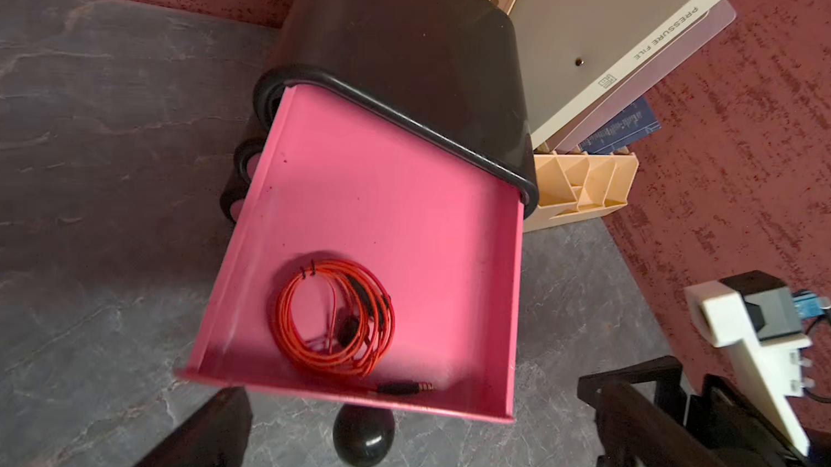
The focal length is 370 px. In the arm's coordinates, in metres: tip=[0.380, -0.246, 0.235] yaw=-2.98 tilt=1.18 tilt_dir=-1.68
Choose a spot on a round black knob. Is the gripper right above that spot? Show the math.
Round black knob: at (362, 437)
Spot straight below the gripper: (242, 451)
Error right in the image ≈ 0.027 m
Error up in the image ≈ 0.000 m
Image right, in the arm's axes = (cos(yaw), sin(yaw)) = (cos(-2.98), sin(-2.98)) = (-0.987, -0.161)
Image up, in the arm's axes = (-sin(yaw), cos(yaw)) = (0.161, -0.987)
Move = error right × image right + error up × image up = 0.027 × (-0.987, -0.161) + 0.000 × (0.161, -0.987) = (-0.027, -0.004) m
Goal = tip + move = (0.380, -0.246) + (-0.027, -0.004) = (0.353, -0.250) m
Length of the move = √((-0.027)² + (-0.004)²) = 0.027 m
Lined up (within 0.02 m)? 0.027 ≥ 0.02, so no
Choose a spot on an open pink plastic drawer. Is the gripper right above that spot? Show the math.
Open pink plastic drawer: at (402, 186)
Spot straight below the gripper: (242, 451)
Error right in the image ≈ 0.039 m
Error up in the image ≈ 0.136 m
Image right, in the arm's axes = (cos(yaw), sin(yaw)) = (cos(-2.98), sin(-2.98)) = (-0.987, -0.161)
Image up, in the arm's axes = (-sin(yaw), cos(yaw)) = (0.161, -0.987)
Move = error right × image right + error up × image up = 0.039 × (-0.987, -0.161) + 0.136 × (0.161, -0.987) = (-0.017, -0.141) m
Goal = tip + move = (0.380, -0.246) + (-0.017, -0.141) = (0.363, -0.387) m
Length of the move = √((-0.017)² + (-0.141)²) = 0.142 m
Lined up (within 0.02 m)? 0.142 ≥ 0.02, so no
